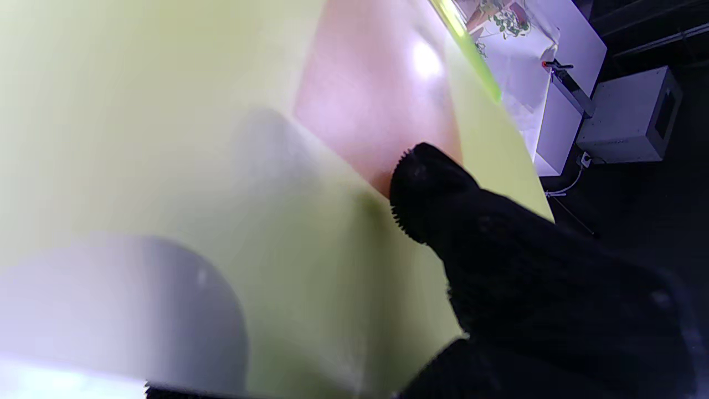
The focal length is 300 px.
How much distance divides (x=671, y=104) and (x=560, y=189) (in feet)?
3.061

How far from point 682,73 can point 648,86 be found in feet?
1.189

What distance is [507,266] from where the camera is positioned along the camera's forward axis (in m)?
0.057

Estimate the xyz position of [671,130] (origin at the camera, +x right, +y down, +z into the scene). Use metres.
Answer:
(2.228, -0.500, 2.038)

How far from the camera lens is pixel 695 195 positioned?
1.812m

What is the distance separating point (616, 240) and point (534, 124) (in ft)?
5.303

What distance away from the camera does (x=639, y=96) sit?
2013 mm

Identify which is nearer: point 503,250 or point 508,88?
point 503,250

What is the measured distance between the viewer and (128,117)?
81mm

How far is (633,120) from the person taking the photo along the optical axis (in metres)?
1.993

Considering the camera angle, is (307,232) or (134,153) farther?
(307,232)

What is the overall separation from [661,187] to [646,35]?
1147mm

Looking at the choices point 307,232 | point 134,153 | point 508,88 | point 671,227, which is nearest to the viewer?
point 134,153

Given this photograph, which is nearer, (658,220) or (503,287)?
(503,287)

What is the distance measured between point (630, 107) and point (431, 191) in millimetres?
2797

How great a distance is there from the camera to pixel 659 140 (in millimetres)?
1999

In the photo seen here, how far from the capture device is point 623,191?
6.898 feet

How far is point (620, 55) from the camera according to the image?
232.9cm

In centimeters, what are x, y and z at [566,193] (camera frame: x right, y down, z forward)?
(153.7, -7.1, 210.7)

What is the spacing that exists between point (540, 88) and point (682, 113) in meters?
1.839

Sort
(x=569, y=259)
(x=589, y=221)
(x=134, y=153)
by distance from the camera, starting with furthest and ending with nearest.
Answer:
(x=589, y=221) > (x=134, y=153) > (x=569, y=259)

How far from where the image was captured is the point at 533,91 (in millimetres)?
1072

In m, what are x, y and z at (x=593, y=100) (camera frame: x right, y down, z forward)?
(1.833, -0.763, 2.226)
